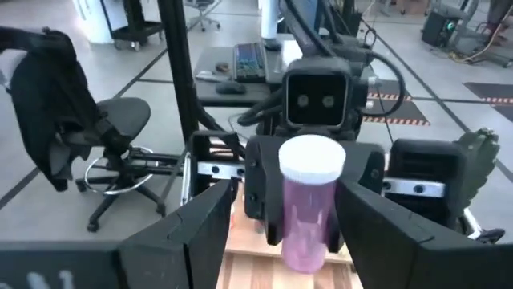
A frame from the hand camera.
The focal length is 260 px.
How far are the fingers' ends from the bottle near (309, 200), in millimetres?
Something like 13 millimetres.

